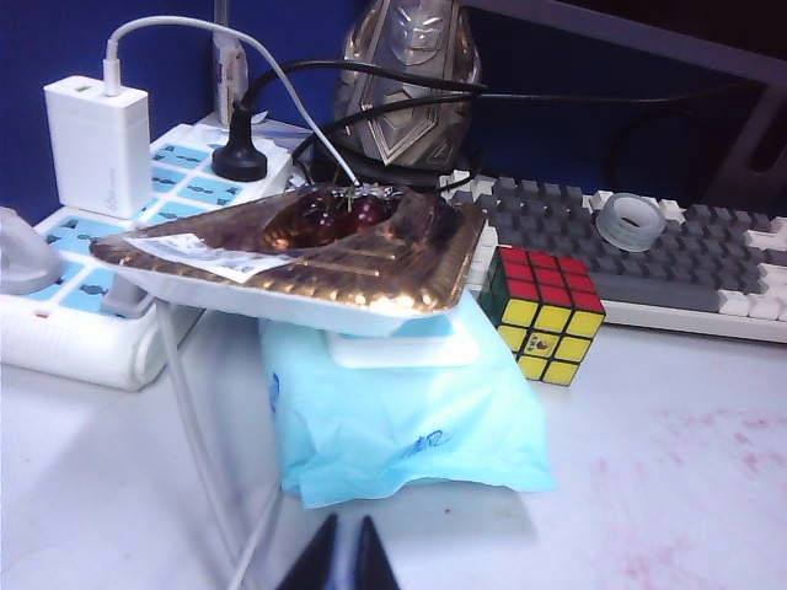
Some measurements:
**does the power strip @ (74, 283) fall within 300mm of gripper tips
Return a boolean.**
true

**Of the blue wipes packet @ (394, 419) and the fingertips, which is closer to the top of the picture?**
the blue wipes packet @ (394, 419)

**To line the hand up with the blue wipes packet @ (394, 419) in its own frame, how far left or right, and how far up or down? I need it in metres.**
right: 0.004m / down: 0.075m

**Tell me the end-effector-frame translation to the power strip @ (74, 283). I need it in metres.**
left: 0.155m / down: 0.049m / forward: 0.180m

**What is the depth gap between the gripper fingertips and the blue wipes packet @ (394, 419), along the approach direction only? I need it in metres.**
~0.110m

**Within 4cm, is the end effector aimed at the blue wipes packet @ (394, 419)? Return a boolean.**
false

